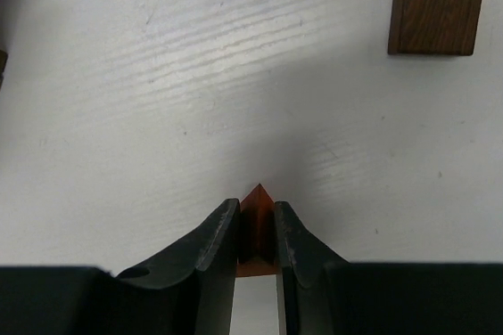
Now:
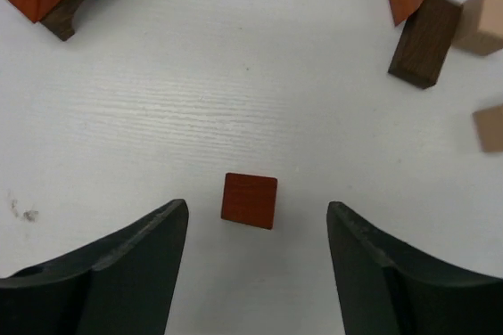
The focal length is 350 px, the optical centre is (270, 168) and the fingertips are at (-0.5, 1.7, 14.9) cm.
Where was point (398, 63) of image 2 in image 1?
[396, 46]
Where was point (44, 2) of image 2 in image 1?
out of view
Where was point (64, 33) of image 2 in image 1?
out of view
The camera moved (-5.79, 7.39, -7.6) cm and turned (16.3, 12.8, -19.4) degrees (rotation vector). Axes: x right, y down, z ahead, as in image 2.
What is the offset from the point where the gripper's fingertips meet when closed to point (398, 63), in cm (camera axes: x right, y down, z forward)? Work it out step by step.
In image 1: (396, 46)
Lens distortion: small
Corrected for the turn = (396, 46) rotated by (-16.3, -12.8, 19.4) degrees = (324, 184)
Parallax in y = 184 - 63 = 121 px
Pixels from centre = 184 - 168 = 16 px
Depth = (focal length · move down - pixels from centre · move ahead) / parallax = (350 · 7.39 - 16 · (-7.6)) / 121 = (2586.5 - (-121.6)) / 121 = 2708.1 / 121 = 22.4 cm
Right of the camera = (x - centre x) · depth / focal length = (398 - 270) · 22.4 / 350 = 8.2 cm
Down from the camera = (y - centre y) · depth / focal length = (63 - 168) · 22.4 / 350 = -6.7 cm
Offset = (right, down, depth) - fingertips = (8.2, -6.7, 22.4) - (-0.5, 1.7, 14.9) = (8.7, -8.4, 7.5) cm
If I closed now, would that point be between the fingertips? no
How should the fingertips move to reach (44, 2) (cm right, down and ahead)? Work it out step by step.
In image 1: out of view, so can't triangulate
Estimated depth ≈ 17.1 cm
Right of the camera ≈ -11.2 cm
Down from the camera ≈ -8.3 cm
Offset = (right, down, depth) - fingertips = (-11.2, -8.3, 17.1) - (-0.5, 1.7, 14.9) = (-10.7, -10.0, 2.2) cm
If I closed now, would that point be between the fingertips? no
